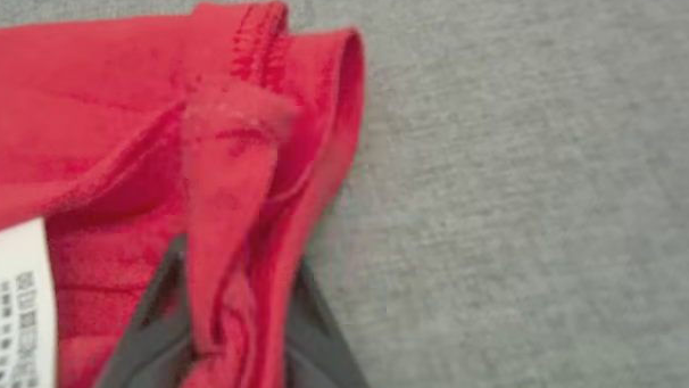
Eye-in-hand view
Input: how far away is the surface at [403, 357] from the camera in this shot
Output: 3.5 in
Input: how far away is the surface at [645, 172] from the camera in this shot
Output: 4.2 in
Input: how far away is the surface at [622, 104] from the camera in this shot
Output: 4.5 in
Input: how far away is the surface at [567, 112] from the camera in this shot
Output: 4.5 in
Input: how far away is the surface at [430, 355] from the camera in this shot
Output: 3.5 in
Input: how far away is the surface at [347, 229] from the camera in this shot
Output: 4.0 in
